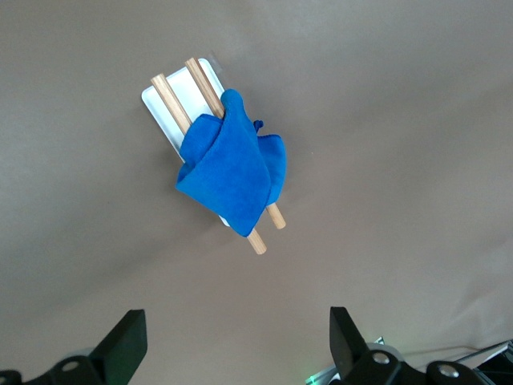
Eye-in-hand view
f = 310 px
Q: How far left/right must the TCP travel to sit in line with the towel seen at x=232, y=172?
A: Left: 19mm.
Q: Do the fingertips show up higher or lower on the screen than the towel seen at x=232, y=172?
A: Lower.
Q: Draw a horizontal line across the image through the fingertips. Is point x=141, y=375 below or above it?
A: Below.
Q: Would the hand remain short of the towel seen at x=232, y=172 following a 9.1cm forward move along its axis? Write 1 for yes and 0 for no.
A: 1
